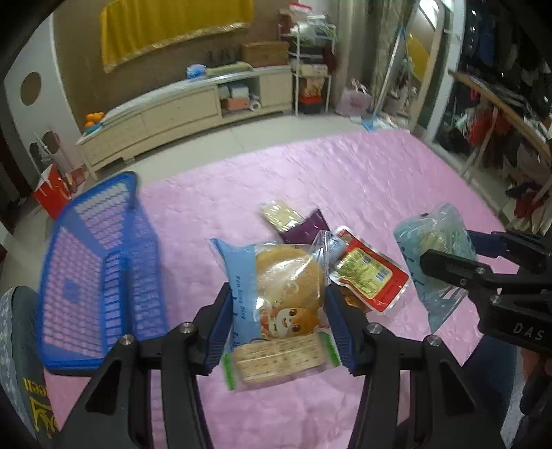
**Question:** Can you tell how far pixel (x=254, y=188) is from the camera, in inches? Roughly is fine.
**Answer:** 15

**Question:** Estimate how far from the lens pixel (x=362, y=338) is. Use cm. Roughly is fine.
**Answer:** 7

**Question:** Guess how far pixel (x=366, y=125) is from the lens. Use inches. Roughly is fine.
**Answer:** 58

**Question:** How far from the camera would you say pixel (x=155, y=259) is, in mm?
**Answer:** 271

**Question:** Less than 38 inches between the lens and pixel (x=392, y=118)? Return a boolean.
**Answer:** false

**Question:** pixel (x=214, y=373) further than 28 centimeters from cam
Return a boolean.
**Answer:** false

